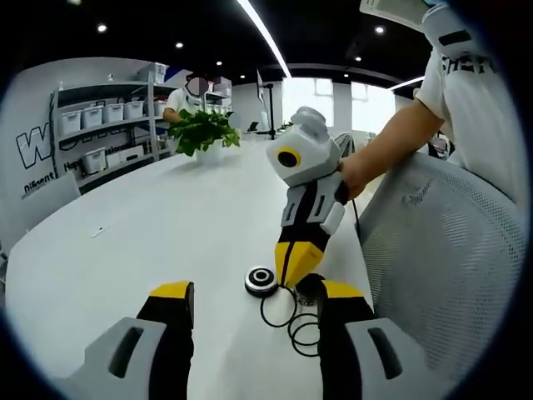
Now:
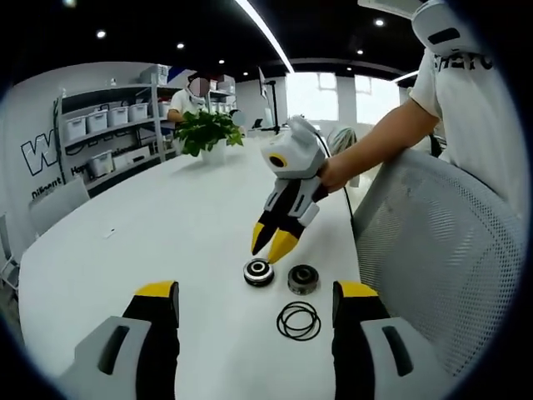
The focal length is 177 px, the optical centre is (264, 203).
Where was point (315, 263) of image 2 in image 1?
[323, 272]
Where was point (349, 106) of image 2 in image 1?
[345, 112]
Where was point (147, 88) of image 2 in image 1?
[144, 86]
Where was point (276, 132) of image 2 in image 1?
[271, 137]
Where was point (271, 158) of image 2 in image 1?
[281, 155]
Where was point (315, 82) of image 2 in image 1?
[311, 88]
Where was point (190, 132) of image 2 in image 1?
[185, 131]
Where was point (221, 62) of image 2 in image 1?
[219, 63]
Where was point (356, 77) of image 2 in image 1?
[353, 84]
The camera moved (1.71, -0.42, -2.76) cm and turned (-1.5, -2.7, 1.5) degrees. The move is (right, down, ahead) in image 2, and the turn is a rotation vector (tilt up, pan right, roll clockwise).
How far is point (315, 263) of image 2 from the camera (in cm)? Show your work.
Same point in image 1: (323, 272)
Lens distortion: too large to triangulate
Depth ~ 25.8 cm
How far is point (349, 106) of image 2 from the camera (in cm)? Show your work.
Same point in image 1: (345, 112)
Lens distortion: too large to triangulate
Depth ~ 417.1 cm
